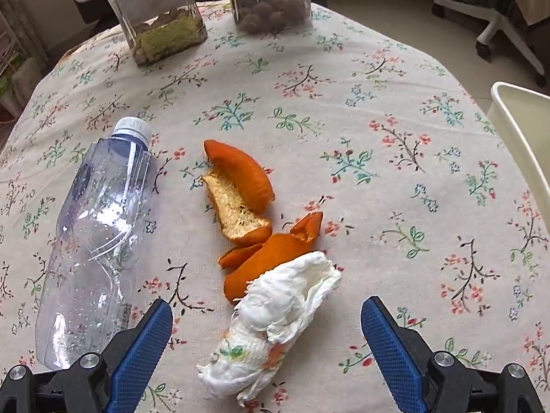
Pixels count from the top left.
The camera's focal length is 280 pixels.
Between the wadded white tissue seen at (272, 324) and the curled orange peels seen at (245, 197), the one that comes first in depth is the wadded white tissue.
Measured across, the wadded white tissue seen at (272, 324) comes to 0.034m.
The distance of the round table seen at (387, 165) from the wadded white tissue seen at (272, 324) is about 0.141m.
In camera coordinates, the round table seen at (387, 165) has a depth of 0.190m.
